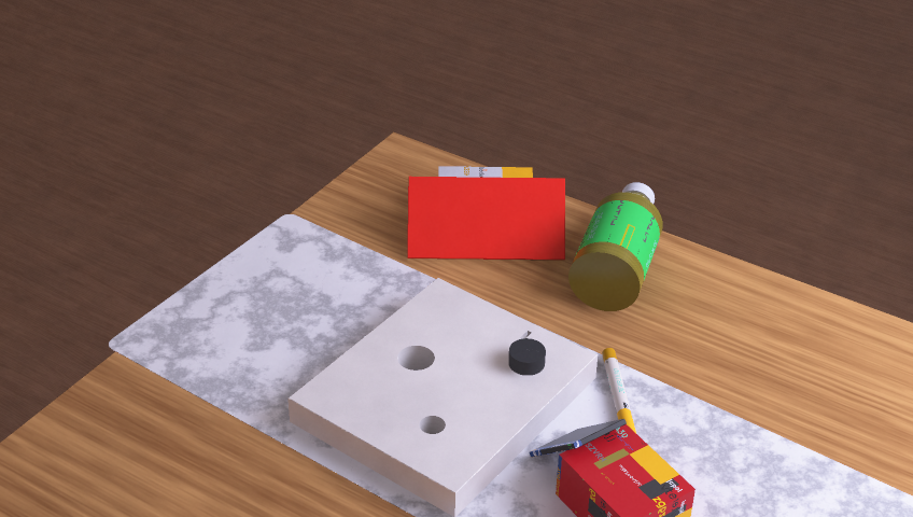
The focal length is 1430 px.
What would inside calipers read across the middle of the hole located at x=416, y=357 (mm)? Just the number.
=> 29
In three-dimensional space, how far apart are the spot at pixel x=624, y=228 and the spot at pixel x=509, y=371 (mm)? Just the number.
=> 175
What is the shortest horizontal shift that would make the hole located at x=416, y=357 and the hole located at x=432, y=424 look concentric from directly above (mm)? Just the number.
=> 75
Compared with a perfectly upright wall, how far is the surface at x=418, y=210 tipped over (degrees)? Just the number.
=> 44
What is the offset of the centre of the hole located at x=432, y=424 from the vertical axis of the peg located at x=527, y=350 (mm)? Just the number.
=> 100
